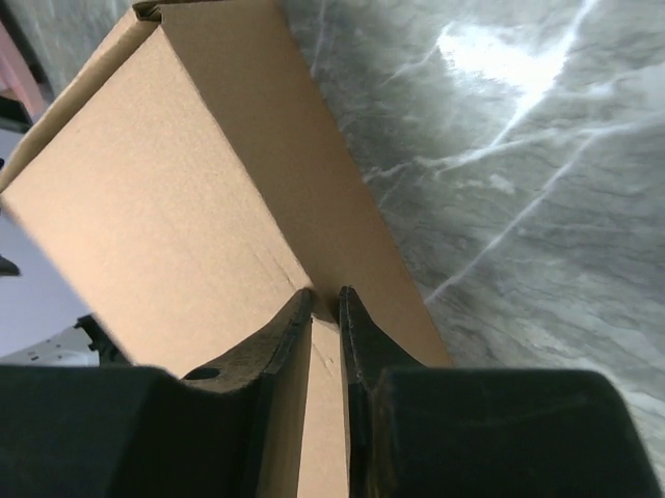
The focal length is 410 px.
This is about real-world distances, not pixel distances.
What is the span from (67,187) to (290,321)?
144mm

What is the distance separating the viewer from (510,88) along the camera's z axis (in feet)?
0.376

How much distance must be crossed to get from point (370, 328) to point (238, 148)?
0.070 metres

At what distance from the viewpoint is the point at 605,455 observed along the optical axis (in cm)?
2.9

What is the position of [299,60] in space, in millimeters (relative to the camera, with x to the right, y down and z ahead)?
(-16, -73, 160)

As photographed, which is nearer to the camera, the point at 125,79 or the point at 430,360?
the point at 125,79

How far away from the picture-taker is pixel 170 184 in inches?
5.88

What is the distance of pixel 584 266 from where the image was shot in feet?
0.427

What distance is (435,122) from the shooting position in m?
0.138

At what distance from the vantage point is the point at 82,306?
866 mm

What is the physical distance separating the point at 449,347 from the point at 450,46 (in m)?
0.145

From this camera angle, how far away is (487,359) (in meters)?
0.194

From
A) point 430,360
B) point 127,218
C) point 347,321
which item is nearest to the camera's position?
point 347,321

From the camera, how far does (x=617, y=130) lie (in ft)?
0.334

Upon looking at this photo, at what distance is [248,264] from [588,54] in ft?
0.396

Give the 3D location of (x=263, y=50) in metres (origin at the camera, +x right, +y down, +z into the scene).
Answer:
(-0.027, -0.070, 0.144)

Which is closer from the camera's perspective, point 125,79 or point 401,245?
point 125,79

